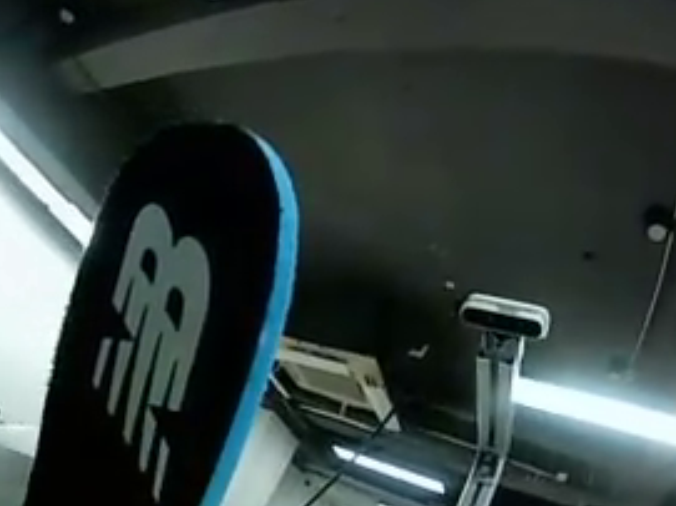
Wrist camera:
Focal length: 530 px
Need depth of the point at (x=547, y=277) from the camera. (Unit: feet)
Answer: 10.0 feet
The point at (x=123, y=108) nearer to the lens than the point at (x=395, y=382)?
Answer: yes
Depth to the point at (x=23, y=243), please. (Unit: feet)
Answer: 9.6 feet
